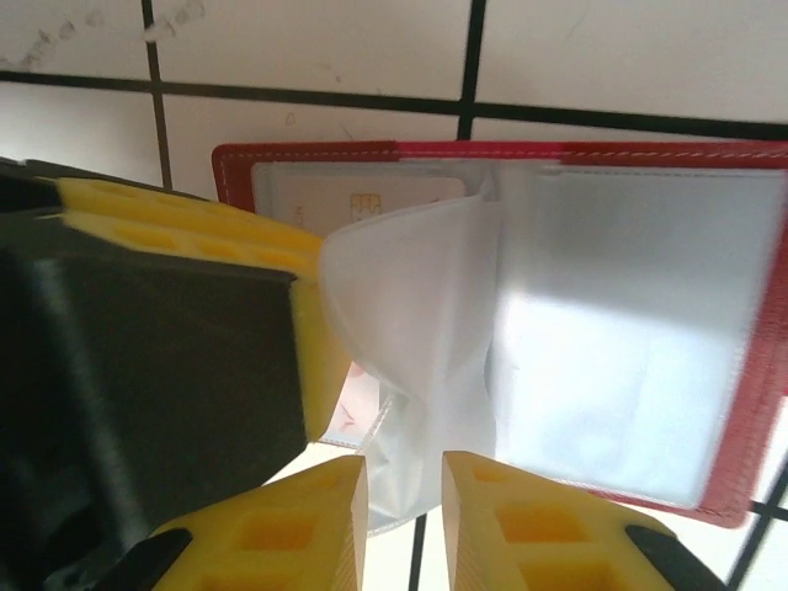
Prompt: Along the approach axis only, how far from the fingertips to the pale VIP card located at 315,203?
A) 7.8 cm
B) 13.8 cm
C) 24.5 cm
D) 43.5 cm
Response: A

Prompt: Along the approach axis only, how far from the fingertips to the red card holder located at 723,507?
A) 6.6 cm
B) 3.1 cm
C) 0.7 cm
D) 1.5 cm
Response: B

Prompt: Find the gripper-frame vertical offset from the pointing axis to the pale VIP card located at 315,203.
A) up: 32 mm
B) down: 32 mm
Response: A

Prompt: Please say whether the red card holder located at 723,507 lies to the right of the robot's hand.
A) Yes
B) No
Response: A

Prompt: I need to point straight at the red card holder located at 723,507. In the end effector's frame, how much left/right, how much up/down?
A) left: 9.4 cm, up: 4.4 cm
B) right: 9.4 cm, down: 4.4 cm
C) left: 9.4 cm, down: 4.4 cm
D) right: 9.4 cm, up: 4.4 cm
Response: B

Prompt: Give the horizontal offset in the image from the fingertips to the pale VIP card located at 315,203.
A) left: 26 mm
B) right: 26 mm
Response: A

